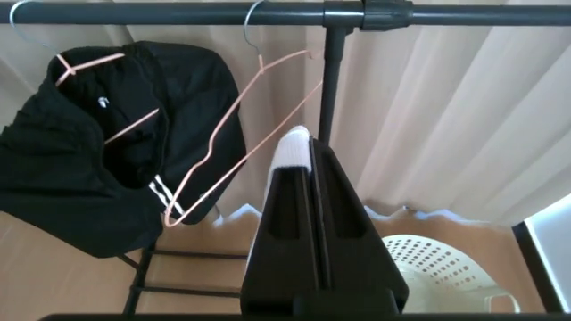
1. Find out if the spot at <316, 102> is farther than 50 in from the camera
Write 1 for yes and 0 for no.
0
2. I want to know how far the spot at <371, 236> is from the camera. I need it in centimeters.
Maybe 8.6 cm.
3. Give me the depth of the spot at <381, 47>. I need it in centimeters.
It's 64.9 cm away.
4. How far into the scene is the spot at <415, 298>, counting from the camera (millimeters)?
1173 mm.
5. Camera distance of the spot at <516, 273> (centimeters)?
That's 120.3 cm.
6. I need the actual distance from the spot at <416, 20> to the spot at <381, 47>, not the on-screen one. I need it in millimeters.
I'd say 376 mm.
